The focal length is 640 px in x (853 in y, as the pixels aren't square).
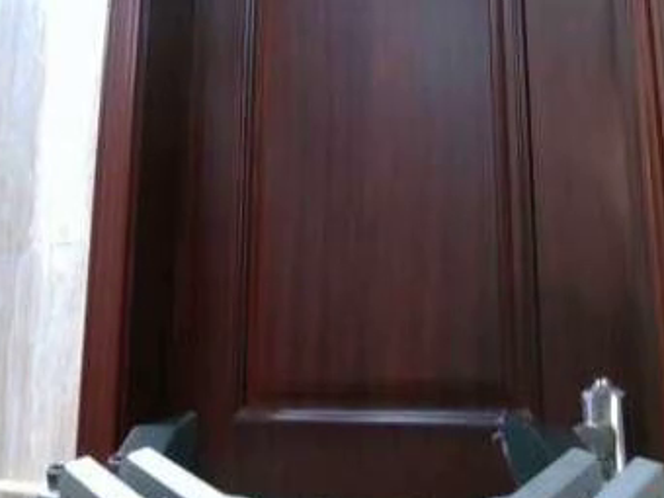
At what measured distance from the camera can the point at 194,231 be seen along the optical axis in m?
0.96

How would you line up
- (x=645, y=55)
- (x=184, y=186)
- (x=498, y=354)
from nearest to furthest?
(x=645, y=55)
(x=498, y=354)
(x=184, y=186)

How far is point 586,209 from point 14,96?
3.072 ft

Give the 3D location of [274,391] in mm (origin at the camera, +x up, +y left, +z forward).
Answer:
(-144, 79, 861)

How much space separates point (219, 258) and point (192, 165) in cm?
13.1

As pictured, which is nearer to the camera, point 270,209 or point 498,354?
point 498,354

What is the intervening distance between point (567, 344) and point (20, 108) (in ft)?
3.02

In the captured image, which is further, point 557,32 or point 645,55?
point 557,32

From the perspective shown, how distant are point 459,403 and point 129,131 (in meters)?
0.54

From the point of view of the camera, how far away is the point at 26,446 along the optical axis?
93.9 centimetres

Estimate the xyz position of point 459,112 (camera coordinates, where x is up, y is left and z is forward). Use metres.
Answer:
(0.129, -0.160, 0.797)

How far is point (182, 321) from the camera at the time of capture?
3.107ft

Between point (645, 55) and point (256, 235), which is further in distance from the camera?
point (256, 235)

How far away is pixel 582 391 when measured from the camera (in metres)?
0.69

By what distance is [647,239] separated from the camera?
62.5cm

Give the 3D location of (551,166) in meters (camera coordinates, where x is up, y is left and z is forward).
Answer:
(0.071, -0.253, 0.735)

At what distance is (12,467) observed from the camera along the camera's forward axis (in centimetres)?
94.5

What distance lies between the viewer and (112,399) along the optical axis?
850 millimetres

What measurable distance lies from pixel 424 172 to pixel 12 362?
67.6 cm

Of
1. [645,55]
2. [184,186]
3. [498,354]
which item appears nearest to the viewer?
[645,55]

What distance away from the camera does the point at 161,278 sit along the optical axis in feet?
3.05

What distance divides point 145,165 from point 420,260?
0.42 metres

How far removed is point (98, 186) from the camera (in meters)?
0.91
